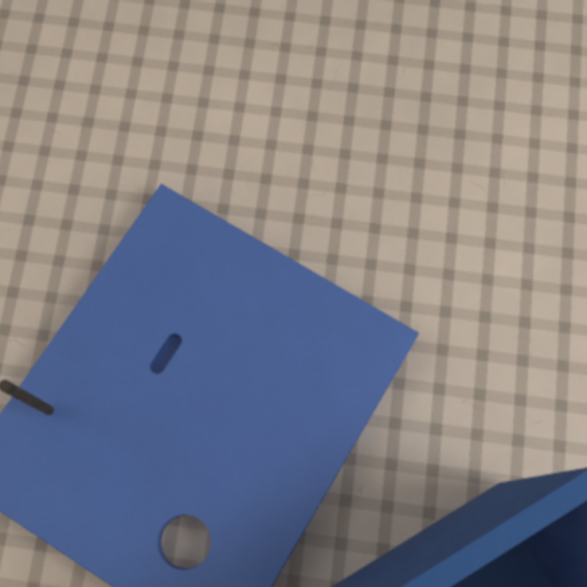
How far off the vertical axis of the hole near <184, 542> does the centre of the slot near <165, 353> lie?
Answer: approximately 8 cm
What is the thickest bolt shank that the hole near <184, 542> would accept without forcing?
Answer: approximately 2 cm
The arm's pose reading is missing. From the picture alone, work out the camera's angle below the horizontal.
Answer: approximately 73 deg
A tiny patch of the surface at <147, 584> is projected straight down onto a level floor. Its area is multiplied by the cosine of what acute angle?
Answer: approximately 0 deg
